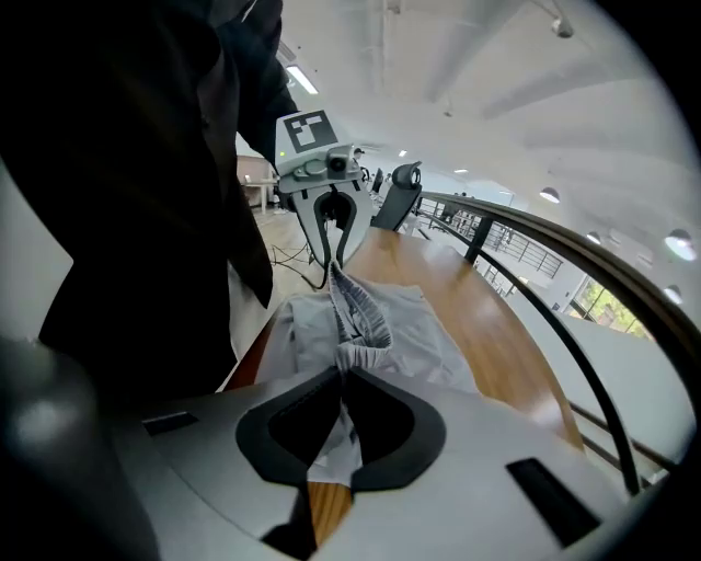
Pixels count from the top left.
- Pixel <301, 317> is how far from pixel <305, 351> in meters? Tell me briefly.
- Between pixel <305, 351> and pixel <301, 317>, the distance is 0.058 m.
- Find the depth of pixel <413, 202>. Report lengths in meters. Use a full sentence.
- The distance between the camera and pixel <413, 202> comes out to 0.816 m.
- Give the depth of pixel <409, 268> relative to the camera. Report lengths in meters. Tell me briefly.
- Pixel <409, 268> is at a depth of 0.469 m.
